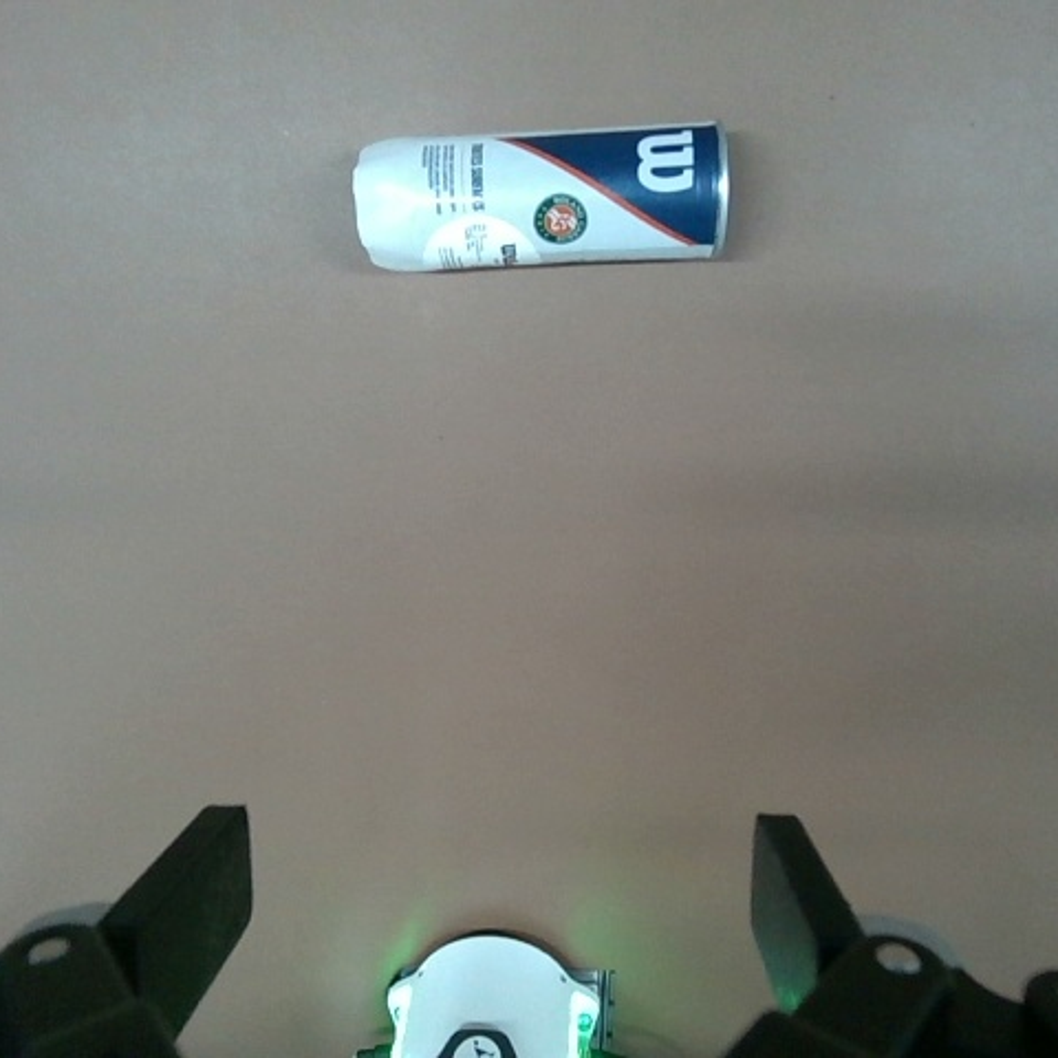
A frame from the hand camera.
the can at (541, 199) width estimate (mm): 70
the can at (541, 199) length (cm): 21.1
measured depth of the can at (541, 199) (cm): 47.4
